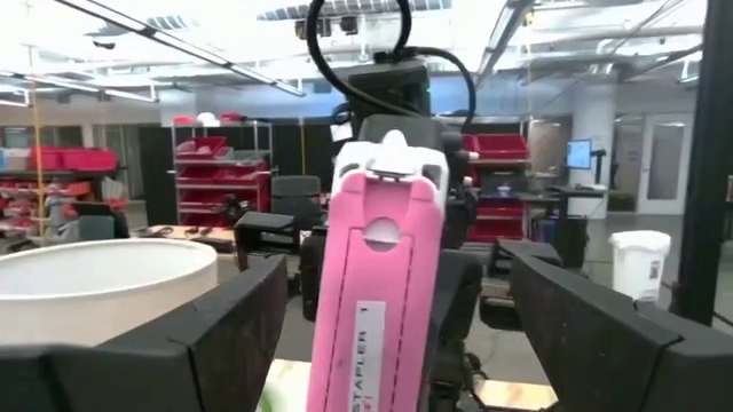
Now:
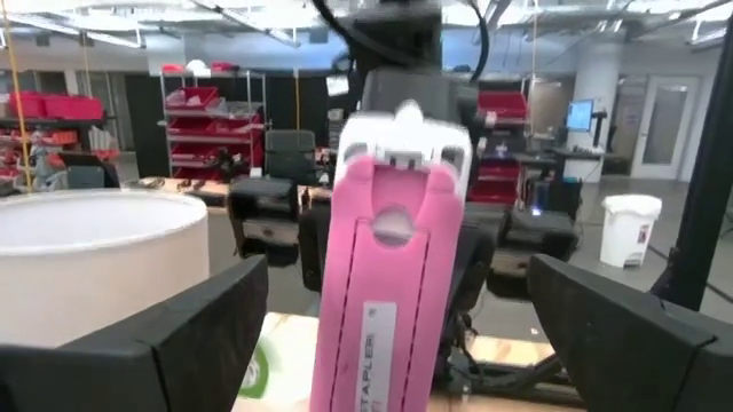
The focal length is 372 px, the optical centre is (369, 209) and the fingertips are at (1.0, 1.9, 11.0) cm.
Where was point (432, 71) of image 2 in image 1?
[421, 115]
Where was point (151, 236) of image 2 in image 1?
[163, 282]
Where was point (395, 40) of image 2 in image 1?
[387, 92]
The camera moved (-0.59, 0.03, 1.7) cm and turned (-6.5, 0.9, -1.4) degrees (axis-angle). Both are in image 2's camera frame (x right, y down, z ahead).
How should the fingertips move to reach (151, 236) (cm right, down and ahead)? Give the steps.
Same point in image 1: (163, 282)
Lens distortion: small
With the camera's turn undone = (163, 282) rotated by (6.5, -0.9, 1.4) degrees = (157, 234)
Disparity in x = 157 - 151 = 6 px, too small to triangulate
Depth by eye ≈ 21.5 cm
Right of the camera = (x - centre x) * depth / focal length = (151 - 369) * 21.5 / 372 = -12.6 cm
Down from the camera = (y - centre y) * depth / focal length = (236 - 209) * 21.5 / 372 = 1.6 cm
From the fingertips = (right, down, depth) - fingertips = (-12.6, 1.6, 21.5) - (1.0, 1.9, 11.0) = (-13.6, -0.3, 10.5) cm
Is that point where the fingertips would close? no
